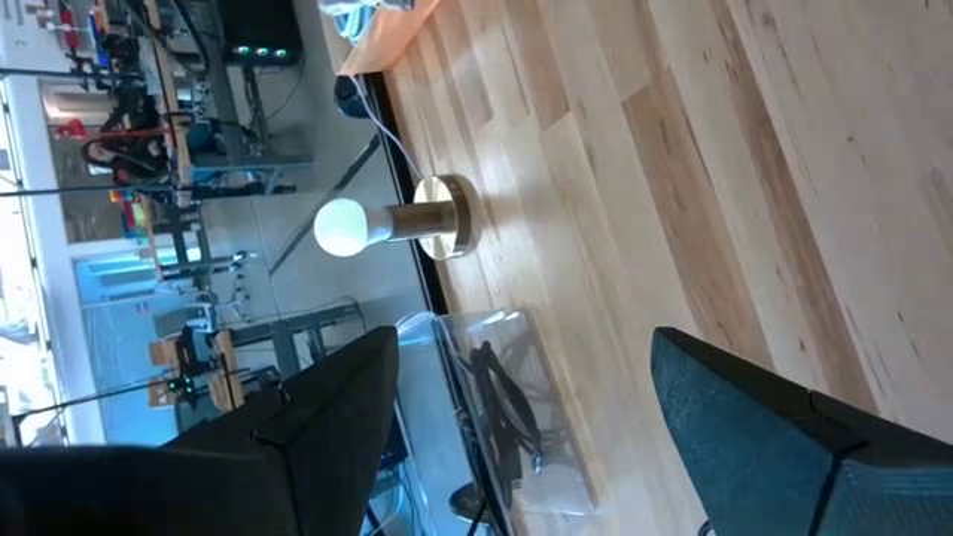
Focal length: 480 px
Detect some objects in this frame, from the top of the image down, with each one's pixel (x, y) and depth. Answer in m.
- clear plastic bin: [507, 404], 0.449 m
- black cable: [521, 429], 0.455 m

